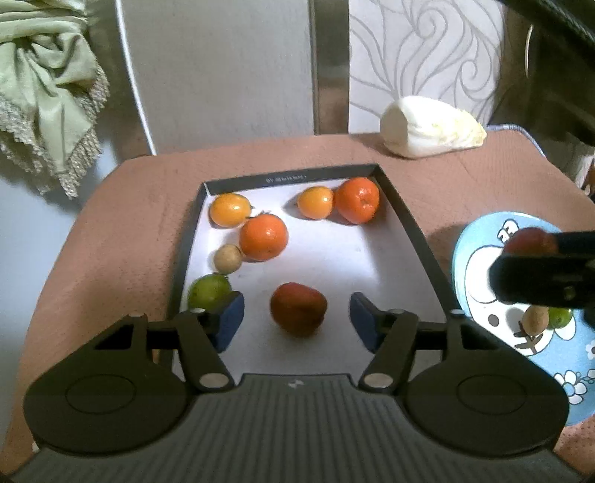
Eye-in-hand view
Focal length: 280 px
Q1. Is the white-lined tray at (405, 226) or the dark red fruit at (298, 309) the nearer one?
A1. dark red fruit

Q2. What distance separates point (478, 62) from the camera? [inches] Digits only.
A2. 17.0

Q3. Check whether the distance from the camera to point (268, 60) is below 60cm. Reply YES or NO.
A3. YES

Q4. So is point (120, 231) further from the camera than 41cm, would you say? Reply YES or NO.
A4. NO

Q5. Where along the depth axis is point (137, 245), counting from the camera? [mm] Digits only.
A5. 252

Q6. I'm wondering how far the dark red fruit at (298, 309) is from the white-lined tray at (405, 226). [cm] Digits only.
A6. 11.1

